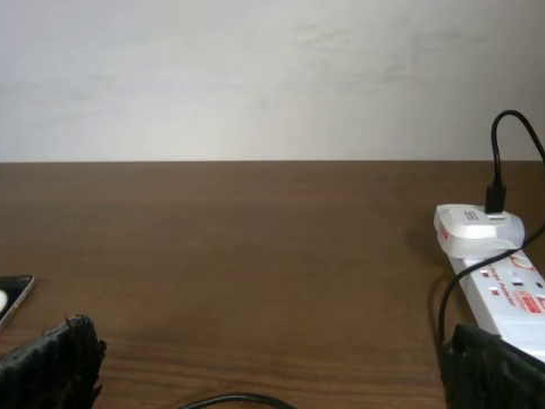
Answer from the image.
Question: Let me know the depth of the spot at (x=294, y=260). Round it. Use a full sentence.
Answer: Measured from the camera, the spot at (x=294, y=260) is 39 cm away.

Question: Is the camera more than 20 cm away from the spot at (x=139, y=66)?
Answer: yes

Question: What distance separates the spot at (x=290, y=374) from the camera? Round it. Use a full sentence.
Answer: The estimated depth of the spot at (x=290, y=374) from the camera is 28 cm.

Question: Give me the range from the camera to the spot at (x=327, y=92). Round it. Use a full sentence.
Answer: The distance from the camera to the spot at (x=327, y=92) is 57 cm.

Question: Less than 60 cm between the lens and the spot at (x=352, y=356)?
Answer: yes

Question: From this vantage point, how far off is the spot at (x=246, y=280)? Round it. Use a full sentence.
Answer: From where the picture was taken, the spot at (x=246, y=280) is about 37 cm away.

